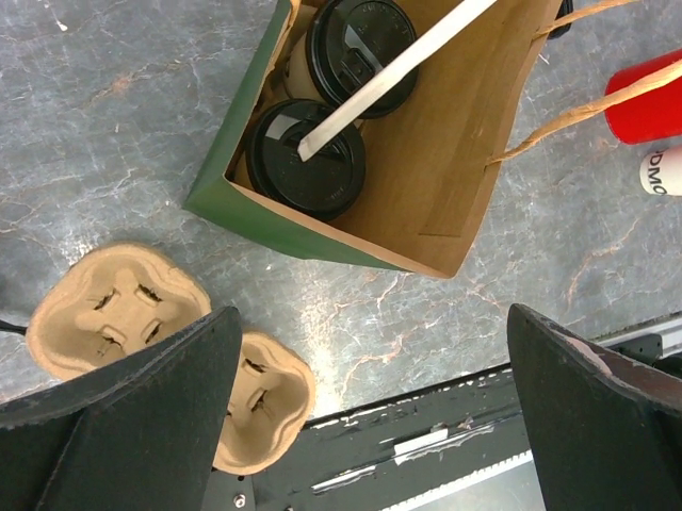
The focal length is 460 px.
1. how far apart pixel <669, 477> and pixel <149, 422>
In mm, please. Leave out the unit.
89
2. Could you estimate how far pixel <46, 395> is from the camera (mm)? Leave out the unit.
85
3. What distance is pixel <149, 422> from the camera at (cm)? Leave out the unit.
9.2
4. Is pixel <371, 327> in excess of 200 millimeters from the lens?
Yes
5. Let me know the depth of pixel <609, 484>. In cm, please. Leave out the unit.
8.0
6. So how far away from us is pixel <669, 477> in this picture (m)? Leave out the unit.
0.062
